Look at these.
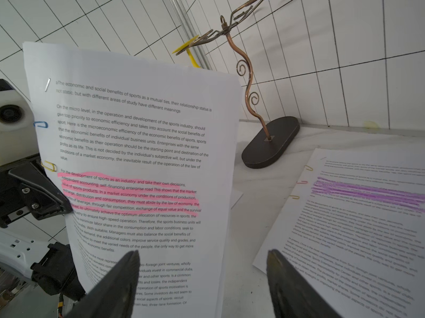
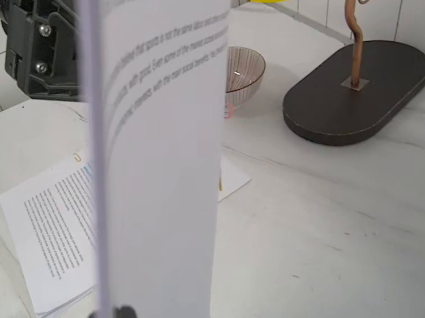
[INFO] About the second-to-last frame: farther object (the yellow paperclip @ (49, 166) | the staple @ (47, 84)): yellow paperclip
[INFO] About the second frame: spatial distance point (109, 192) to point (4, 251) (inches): 18.7
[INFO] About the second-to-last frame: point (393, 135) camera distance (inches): 15.2
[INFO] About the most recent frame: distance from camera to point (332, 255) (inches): 17.4
